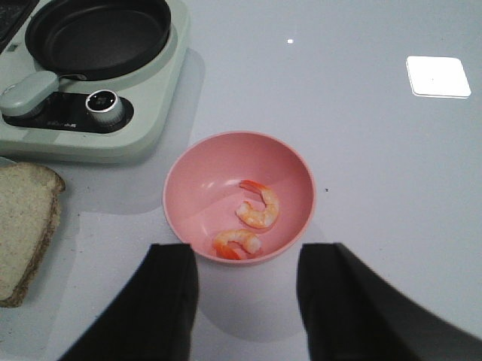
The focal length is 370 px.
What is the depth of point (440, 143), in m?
0.417
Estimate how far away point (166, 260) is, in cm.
9.8
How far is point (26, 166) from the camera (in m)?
0.379
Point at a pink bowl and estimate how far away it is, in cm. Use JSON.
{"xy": [203, 195], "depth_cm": 36.5}
